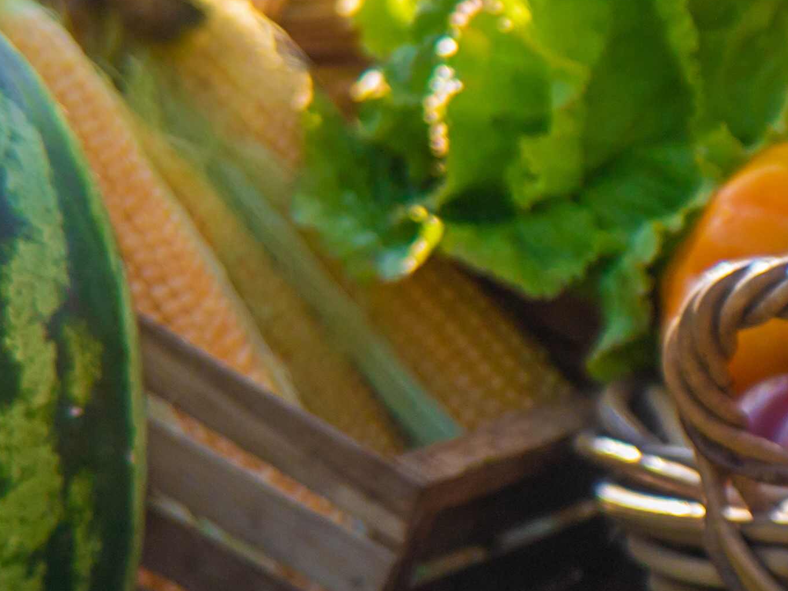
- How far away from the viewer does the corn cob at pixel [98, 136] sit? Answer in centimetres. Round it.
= 105
